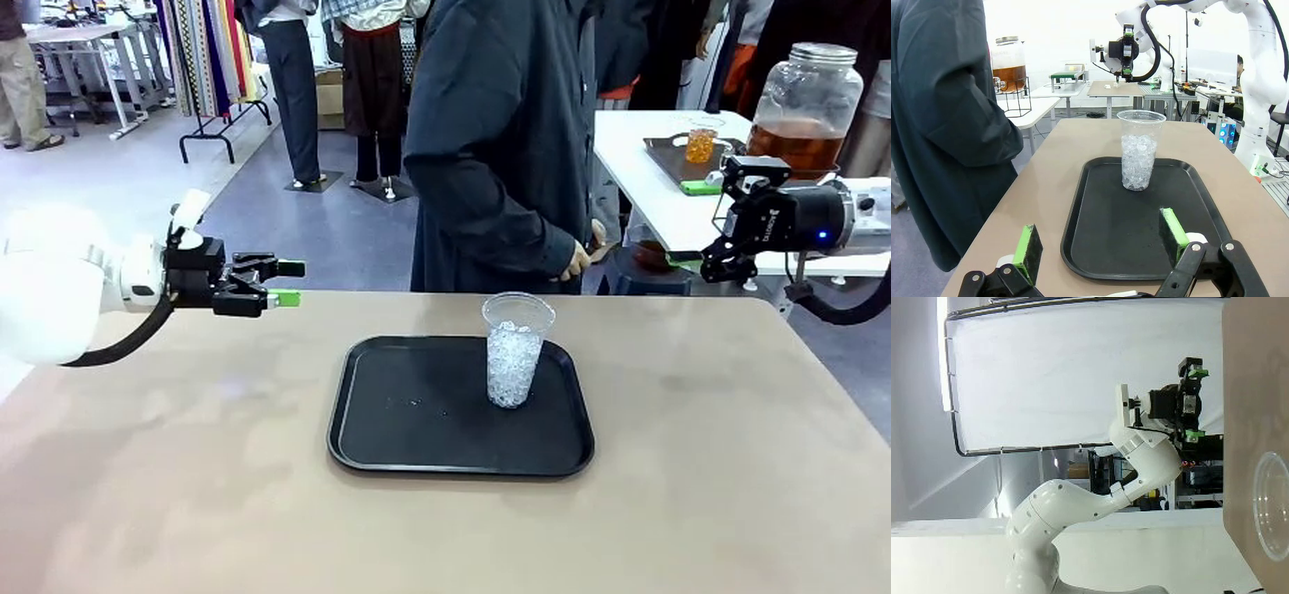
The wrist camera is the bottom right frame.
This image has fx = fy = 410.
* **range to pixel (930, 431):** 3.10 m.
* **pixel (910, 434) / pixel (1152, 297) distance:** 1.93 m.
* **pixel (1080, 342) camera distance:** 2.43 m.
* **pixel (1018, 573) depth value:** 0.81 m.
